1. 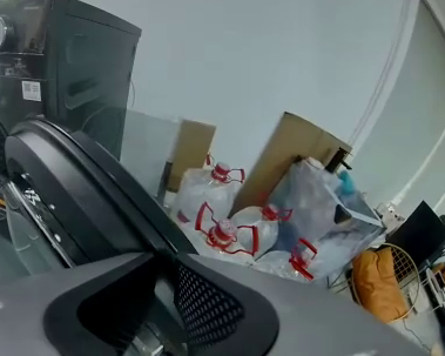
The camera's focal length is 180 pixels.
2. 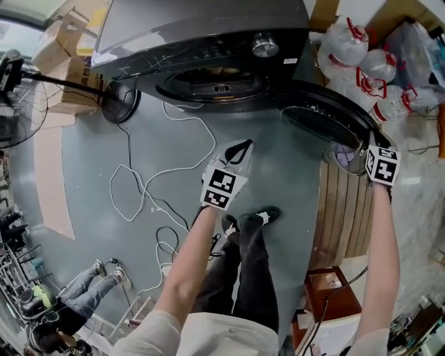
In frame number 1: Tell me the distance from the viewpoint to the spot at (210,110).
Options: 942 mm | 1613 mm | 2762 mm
942 mm
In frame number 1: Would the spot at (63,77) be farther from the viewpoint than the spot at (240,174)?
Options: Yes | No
No
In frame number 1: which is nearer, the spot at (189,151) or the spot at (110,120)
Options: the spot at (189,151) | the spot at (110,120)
the spot at (110,120)
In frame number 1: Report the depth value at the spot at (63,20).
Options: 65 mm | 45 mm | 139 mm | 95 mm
139 mm
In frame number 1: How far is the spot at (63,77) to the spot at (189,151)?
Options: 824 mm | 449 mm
824 mm
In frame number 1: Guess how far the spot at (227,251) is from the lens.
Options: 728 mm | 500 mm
500 mm
